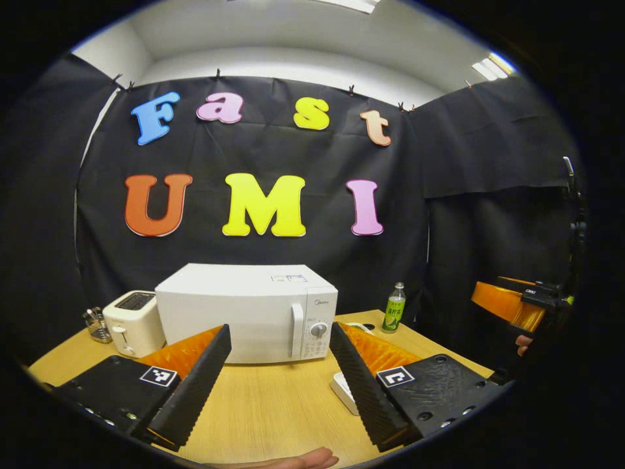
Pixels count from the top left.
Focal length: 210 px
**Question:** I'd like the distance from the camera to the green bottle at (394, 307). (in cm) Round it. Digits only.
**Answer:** 61

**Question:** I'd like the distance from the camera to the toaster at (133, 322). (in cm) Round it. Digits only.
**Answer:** 30

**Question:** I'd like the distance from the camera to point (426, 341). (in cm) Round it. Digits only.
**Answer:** 53

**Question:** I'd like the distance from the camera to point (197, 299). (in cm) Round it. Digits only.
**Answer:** 35

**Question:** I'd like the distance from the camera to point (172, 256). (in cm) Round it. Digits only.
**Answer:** 70

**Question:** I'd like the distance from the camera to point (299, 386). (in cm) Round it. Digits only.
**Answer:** 35

